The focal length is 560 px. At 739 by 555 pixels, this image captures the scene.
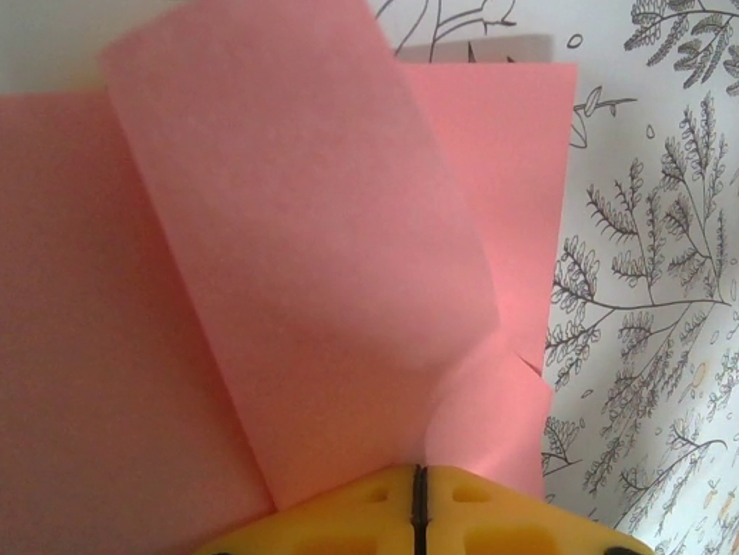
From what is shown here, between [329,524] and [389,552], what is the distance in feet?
0.035

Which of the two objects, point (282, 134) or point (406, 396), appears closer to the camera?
point (282, 134)

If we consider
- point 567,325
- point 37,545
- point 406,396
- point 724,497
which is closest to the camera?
point 37,545

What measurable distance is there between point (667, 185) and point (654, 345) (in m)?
0.046

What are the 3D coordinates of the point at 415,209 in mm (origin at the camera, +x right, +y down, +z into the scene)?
(6, -9, 74)

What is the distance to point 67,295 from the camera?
54 mm

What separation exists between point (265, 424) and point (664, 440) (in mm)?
152

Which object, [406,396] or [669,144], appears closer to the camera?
[406,396]

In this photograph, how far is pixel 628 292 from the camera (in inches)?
5.04

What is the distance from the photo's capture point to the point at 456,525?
6.8 centimetres

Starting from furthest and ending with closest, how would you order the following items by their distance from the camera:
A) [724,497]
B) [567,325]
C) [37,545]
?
[724,497] > [567,325] > [37,545]

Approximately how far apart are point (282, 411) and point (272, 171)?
0.031m

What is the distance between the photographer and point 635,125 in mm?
111

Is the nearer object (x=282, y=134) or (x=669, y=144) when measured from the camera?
(x=282, y=134)

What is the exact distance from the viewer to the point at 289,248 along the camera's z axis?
2.56 inches

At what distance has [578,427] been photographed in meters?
0.130

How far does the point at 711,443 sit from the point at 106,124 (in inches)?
9.38

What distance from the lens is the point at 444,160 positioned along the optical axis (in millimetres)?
75

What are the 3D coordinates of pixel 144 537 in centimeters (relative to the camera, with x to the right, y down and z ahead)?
(-2.6, 3.0, 6.5)

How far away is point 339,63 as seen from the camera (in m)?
0.063

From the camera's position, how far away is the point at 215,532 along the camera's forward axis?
0.233 ft

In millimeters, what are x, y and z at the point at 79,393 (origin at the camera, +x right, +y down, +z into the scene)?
(-29, 12, 57)
